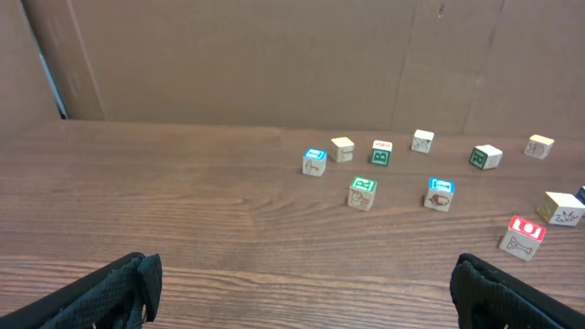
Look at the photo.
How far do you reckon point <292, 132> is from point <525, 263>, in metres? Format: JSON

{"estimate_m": 0.418}

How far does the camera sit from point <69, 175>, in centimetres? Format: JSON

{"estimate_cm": 45.4}

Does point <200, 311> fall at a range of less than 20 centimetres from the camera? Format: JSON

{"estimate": false}

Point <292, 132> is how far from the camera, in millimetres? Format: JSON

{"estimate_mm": 603}

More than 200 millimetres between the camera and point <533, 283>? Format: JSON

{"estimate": true}

